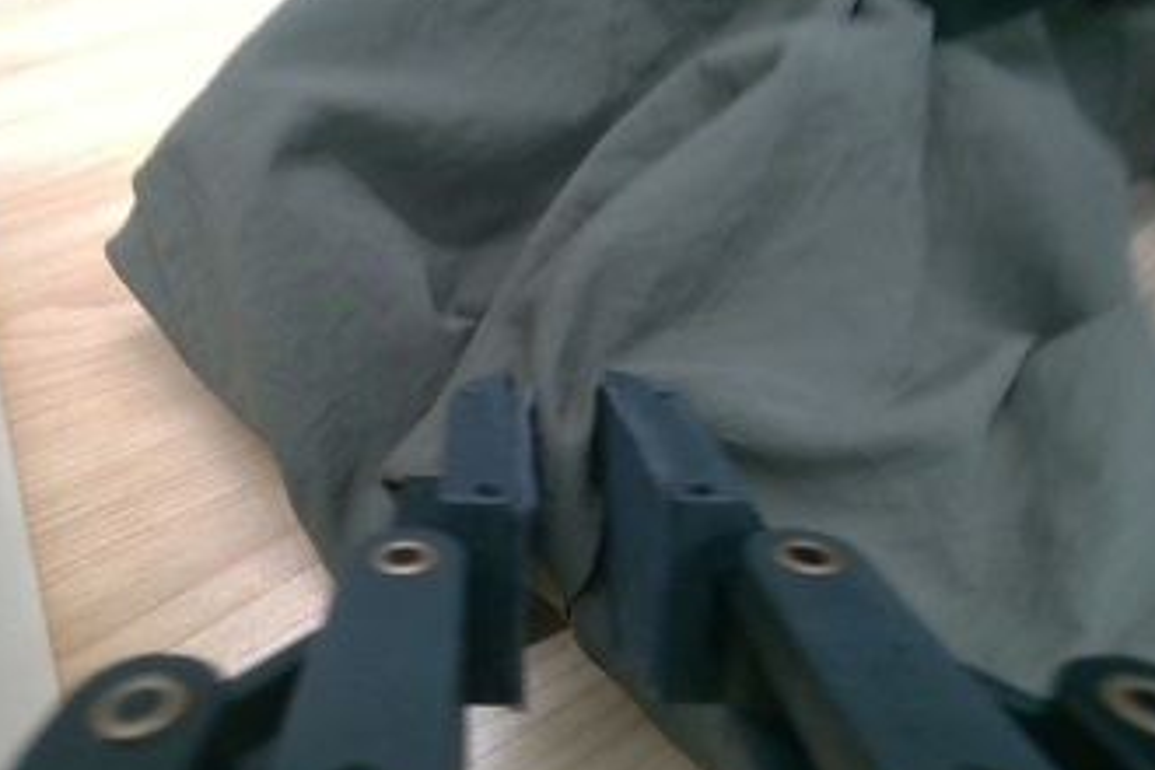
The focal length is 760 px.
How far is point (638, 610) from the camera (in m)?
0.09
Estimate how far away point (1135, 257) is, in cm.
23.7
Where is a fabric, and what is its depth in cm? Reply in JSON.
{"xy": [673, 176], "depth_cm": 14.7}
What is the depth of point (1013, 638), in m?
0.15
